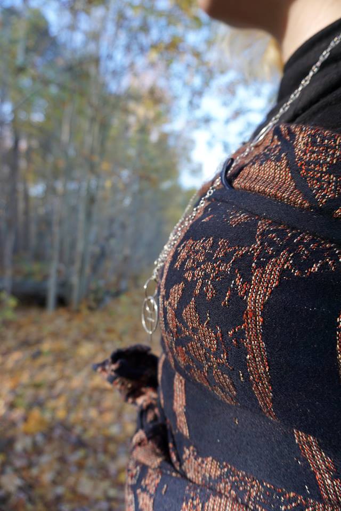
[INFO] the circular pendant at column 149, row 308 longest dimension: 0.05 metres.
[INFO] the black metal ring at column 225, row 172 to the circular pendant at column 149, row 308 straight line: 0.14 metres.
